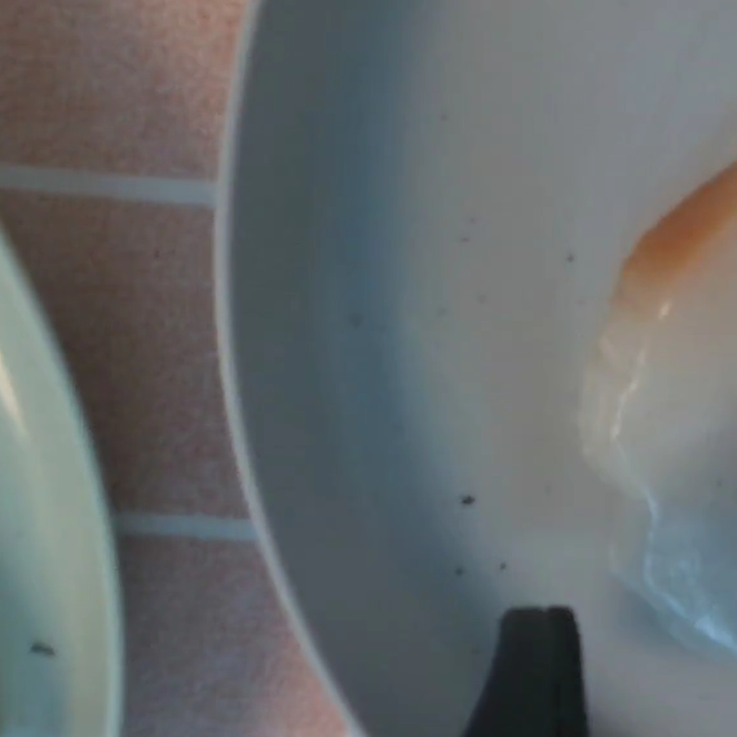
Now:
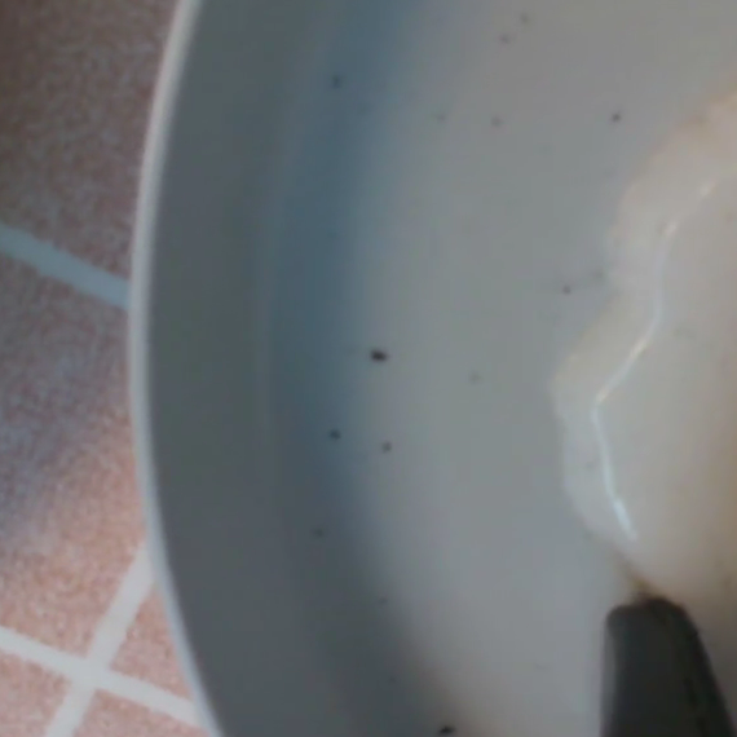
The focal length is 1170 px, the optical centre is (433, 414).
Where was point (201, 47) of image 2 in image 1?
[243, 353]
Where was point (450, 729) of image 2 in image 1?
out of view
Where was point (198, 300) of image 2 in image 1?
[312, 523]
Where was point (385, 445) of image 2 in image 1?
[496, 571]
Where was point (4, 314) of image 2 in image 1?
[187, 578]
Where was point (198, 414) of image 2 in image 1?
[344, 604]
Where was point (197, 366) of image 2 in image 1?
[330, 570]
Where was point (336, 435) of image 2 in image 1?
[455, 578]
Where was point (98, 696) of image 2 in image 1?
out of view
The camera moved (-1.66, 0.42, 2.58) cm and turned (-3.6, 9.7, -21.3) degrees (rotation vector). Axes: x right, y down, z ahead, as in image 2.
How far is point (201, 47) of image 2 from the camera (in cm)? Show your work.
Match in image 1: (243, 353)
Lens distortion: small
Corrected for the turn = (243, 353) rotated by (3.6, -9.7, 21.3) degrees = (86, 171)
Parallax in y = 171 - 47 = 124 px
Pixels from centre = 171 - 414 = -243 px
Depth = (focal length * move down - pixels from centre * move ahead) / parallax = (1170 * 0.42 - (-243) * 2.58) / 124 = (491.4 - (-626.94)) / 124 = 1118.34 / 124 = 9.0 cm
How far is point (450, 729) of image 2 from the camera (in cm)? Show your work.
Match in image 1: out of view, so can't triangulate
Depth by eye ≈ 12.2 cm
